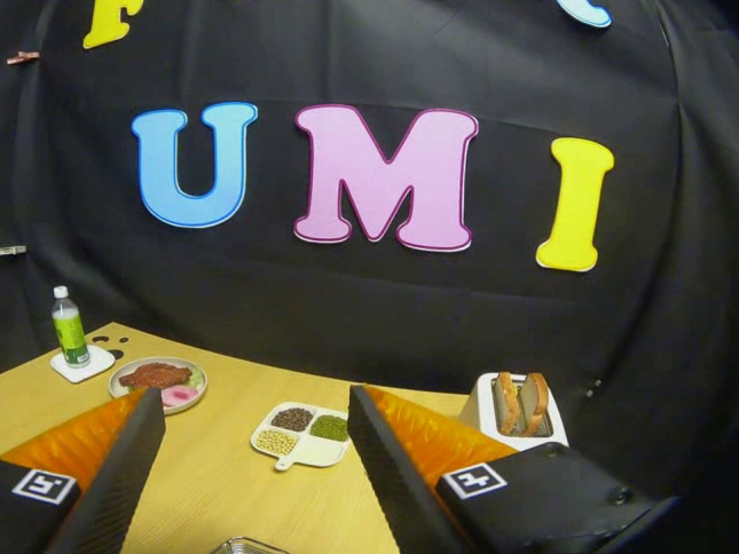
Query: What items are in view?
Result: Bottle, plate of food, divided dish, toaster with bread, letters, table, gripper fingers.
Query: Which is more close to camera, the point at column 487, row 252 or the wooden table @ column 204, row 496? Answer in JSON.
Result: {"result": "wooden table @ column 204, row 496"}
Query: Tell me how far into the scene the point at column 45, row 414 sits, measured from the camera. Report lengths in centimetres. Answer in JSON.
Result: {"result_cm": 45.8}
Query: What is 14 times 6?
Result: It's 84.
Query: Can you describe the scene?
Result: A light wooden table stands in front of a black cloth backdrop decorated with large colorful letters. Several food-related items are spread across the table, including a plate of food and a divided dish. Two black and orange gripper fingers reach in from the bottom of the view.
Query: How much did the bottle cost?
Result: The photo doesn't show what the bottle cost.
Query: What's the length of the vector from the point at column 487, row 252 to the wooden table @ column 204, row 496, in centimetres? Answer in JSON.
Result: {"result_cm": 68.6}
